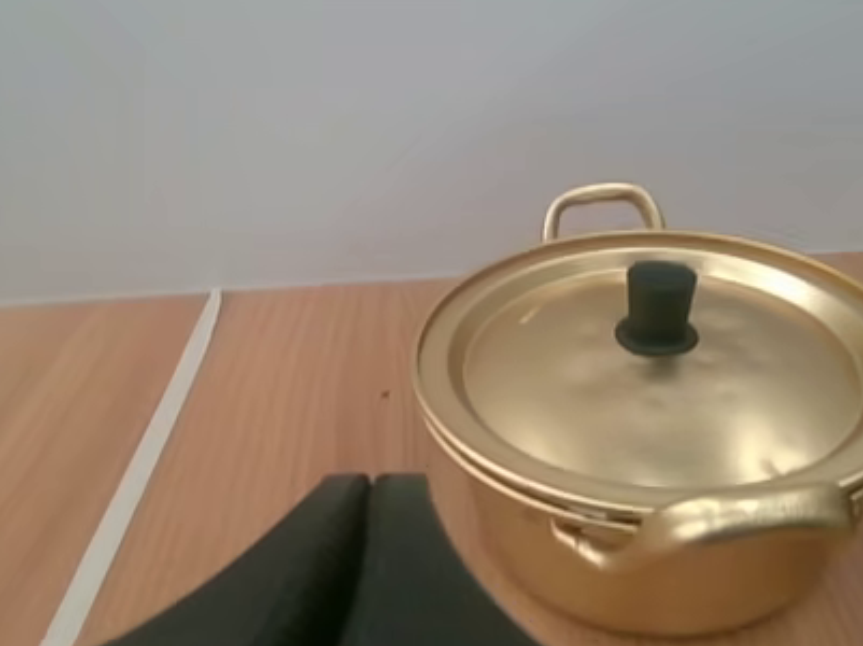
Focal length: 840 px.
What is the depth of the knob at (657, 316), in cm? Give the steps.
Actual size ~ 3.2 cm
Endpoints: (657, 261), (657, 356)
Apparent size = 356 - 261 = 95 px
Distance from the camera = focal length * actual size / apparent size = 840 * 3.2 / 95 = 28.3 cm
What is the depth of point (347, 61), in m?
0.44
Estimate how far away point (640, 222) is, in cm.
49.5
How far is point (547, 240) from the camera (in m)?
0.38
